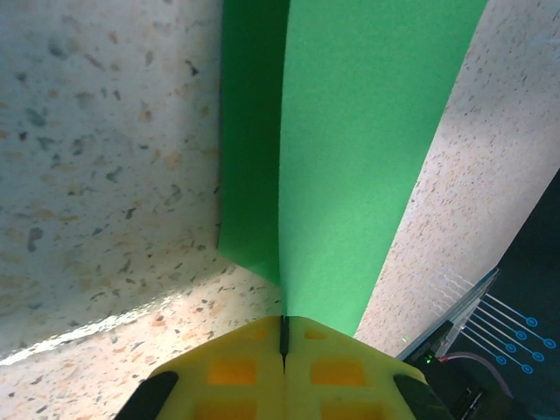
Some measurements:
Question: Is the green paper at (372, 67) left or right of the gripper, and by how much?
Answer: Right by 0.9 in

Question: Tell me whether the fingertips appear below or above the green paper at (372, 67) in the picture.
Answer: Below

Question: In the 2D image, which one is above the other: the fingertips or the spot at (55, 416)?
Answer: The fingertips

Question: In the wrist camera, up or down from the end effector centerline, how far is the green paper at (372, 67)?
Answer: Up by 2.6 in

